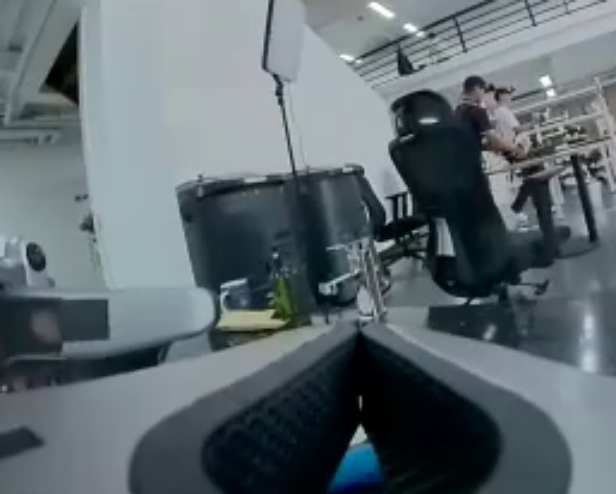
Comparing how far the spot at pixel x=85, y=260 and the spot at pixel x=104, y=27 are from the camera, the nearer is the spot at pixel x=104, y=27.
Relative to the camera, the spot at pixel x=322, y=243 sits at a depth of 2.43 m.
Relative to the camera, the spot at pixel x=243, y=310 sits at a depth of 1.04 m.
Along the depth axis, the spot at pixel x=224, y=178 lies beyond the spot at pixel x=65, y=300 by 1.63 m.
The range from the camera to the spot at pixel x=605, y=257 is 2.02 m.
